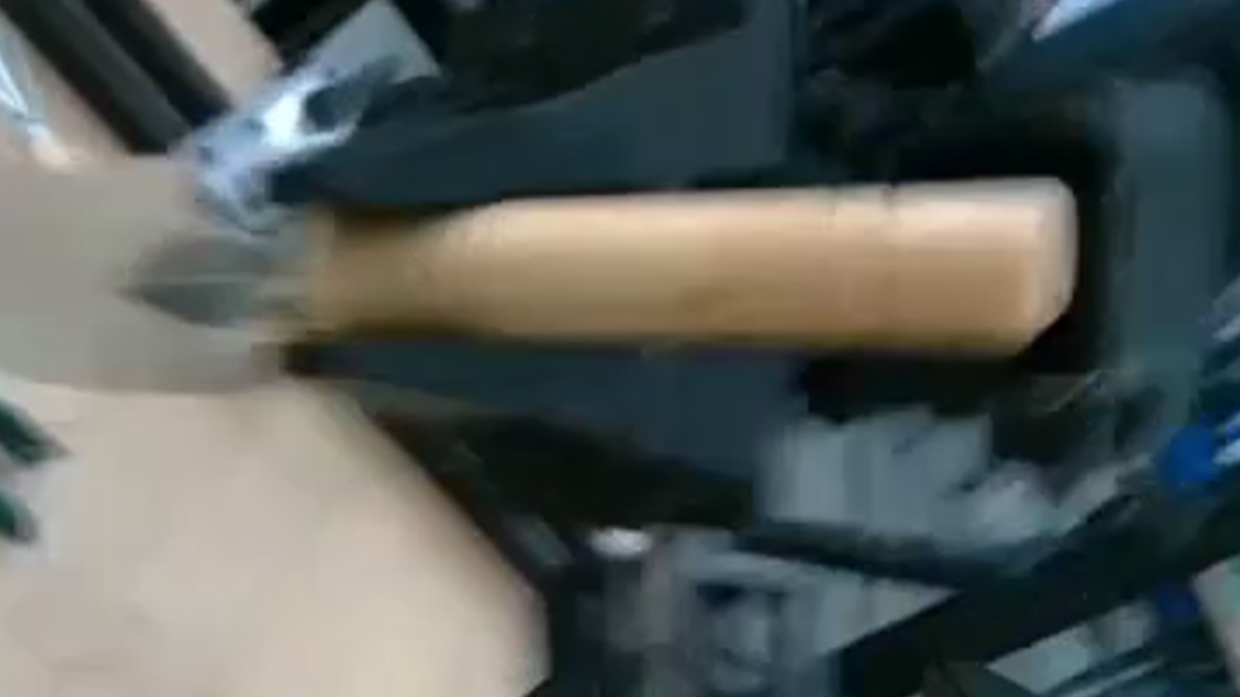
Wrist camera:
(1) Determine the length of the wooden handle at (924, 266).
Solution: 0.095 m
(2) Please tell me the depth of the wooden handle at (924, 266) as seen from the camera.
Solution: 0.136 m
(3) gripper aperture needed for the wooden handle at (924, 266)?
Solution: 0.018 m
